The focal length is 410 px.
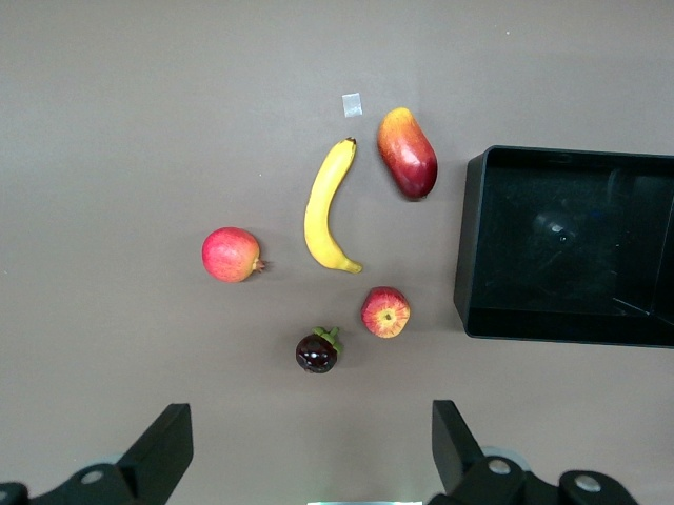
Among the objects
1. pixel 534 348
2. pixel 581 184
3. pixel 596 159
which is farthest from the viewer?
pixel 534 348

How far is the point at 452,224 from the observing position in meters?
0.60

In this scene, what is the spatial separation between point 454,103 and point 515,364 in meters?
0.41

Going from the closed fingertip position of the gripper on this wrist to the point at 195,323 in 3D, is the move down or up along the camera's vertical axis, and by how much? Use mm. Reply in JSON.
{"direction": "down", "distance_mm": 41}

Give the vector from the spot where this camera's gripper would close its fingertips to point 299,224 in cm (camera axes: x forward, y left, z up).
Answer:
(43.7, 4.9, 11.0)

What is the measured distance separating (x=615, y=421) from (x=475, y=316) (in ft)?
1.03

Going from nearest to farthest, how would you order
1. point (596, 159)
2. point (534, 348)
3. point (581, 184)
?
point (596, 159), point (581, 184), point (534, 348)

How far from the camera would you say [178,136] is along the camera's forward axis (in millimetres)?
579

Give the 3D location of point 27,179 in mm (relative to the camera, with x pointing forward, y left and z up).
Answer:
(595, 459, 114)

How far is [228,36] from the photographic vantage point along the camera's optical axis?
55.2 centimetres

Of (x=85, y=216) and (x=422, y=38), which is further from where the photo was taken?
(x=85, y=216)

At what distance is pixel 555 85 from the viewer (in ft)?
1.83

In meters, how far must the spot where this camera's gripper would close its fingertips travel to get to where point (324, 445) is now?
0.56

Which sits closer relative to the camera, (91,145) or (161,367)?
(91,145)

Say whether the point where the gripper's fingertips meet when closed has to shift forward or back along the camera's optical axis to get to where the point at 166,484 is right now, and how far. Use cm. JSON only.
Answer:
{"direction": "back", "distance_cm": 3.4}

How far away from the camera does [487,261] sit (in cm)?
60.7

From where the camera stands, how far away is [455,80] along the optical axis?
1.832 ft

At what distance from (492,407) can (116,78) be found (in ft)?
2.46

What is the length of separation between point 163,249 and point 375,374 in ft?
1.24

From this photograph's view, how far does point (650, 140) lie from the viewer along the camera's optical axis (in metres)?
0.57

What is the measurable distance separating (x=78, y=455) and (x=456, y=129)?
803 mm

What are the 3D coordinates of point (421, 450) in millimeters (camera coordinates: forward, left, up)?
(670, -134, -320)

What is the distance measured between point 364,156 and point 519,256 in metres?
0.27

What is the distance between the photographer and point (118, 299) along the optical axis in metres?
0.63

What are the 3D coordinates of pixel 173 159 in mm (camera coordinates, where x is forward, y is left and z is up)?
(585, 241, 141)

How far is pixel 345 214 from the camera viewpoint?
59.7 centimetres
